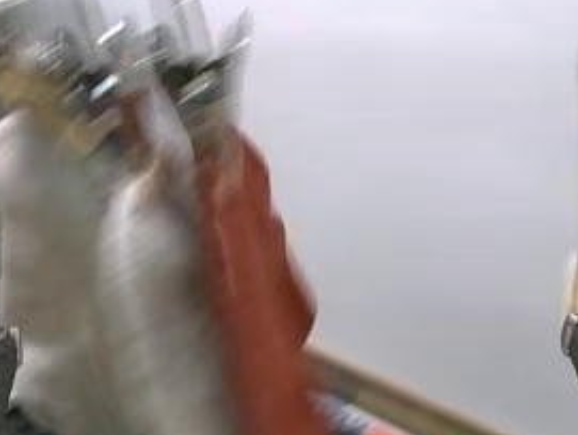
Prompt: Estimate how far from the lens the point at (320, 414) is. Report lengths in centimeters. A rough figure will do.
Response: Maybe 23 cm.

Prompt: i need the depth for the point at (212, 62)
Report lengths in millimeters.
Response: 204 mm or so.

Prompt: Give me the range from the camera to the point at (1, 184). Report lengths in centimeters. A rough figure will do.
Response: Looks like 26 cm.

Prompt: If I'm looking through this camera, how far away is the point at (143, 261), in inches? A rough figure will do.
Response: It's about 8 in away.

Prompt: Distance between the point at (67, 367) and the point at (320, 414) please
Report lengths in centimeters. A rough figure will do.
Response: ~12 cm

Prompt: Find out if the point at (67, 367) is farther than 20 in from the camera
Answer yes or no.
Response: No

